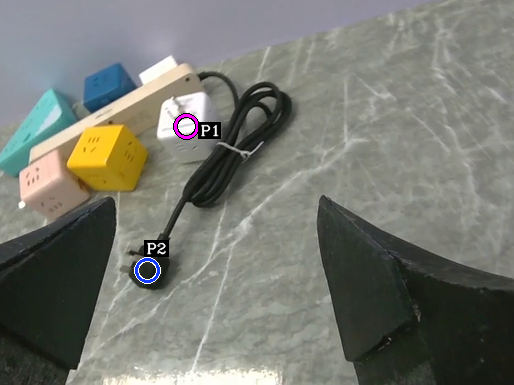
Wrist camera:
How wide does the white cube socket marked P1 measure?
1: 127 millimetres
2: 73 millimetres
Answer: 2
